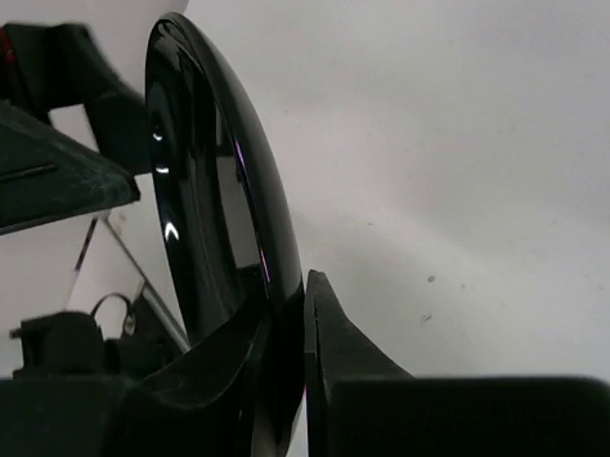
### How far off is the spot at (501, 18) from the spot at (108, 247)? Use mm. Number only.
601

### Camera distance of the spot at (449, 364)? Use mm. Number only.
326

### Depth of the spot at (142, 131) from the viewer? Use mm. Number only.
315

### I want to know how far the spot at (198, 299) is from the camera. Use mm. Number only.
224

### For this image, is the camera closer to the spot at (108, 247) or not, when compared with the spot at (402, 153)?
No.

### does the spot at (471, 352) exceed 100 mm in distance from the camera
Yes.

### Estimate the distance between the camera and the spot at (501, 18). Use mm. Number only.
338

